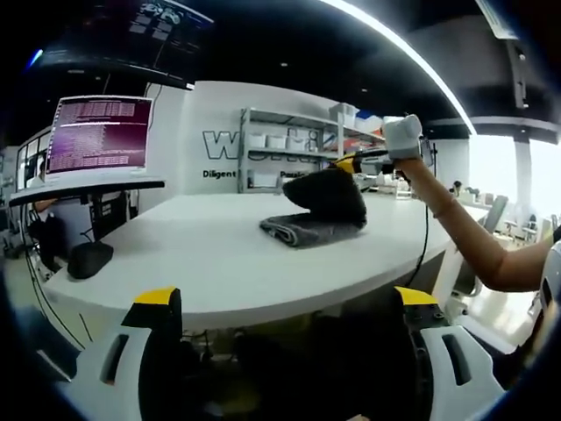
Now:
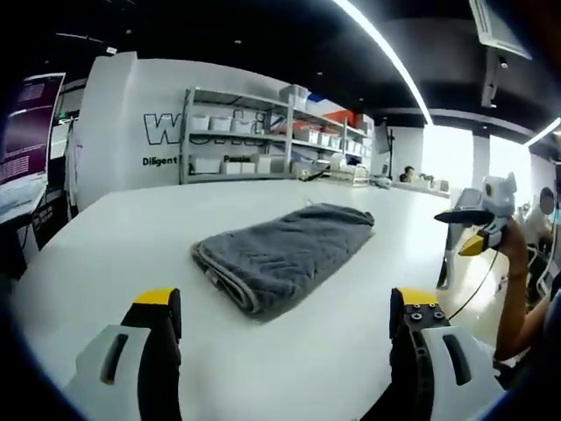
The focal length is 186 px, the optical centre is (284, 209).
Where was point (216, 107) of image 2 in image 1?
[271, 126]
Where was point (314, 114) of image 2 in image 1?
[363, 131]
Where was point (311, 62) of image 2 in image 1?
[354, 80]
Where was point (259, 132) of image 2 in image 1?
[313, 149]
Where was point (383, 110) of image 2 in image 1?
[429, 123]
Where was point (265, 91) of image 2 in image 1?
[316, 111]
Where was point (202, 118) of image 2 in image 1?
[258, 136]
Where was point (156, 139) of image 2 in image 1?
[215, 154]
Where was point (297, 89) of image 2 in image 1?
[345, 107]
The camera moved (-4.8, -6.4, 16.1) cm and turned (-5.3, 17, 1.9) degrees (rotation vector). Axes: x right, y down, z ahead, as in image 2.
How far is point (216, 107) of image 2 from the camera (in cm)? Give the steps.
Same point in image 1: (271, 126)
Lens distortion: too large to triangulate
Depth ≈ 245.2 cm
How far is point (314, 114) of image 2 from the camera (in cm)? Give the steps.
Same point in image 1: (363, 131)
Lens distortion: too large to triangulate
Depth ≈ 300.7 cm
